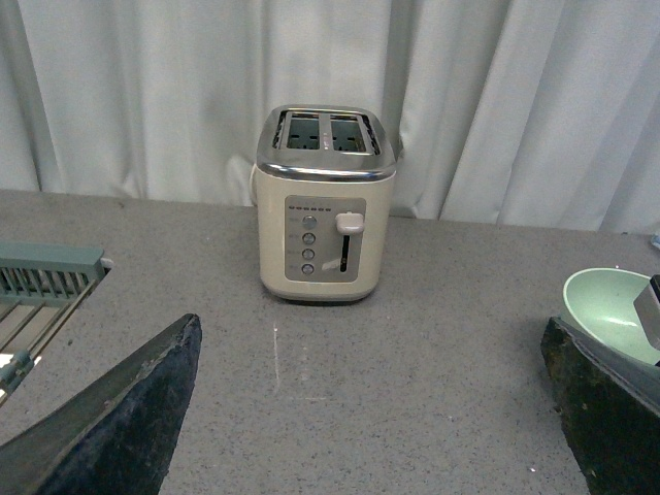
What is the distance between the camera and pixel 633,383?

Around 74 mm.

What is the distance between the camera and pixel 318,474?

Around 339 mm.

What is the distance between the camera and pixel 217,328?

Around 473 mm.

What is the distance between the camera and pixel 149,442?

Around 77 mm.

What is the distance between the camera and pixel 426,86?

Around 587 mm.

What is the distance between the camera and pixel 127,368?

Around 76 mm.

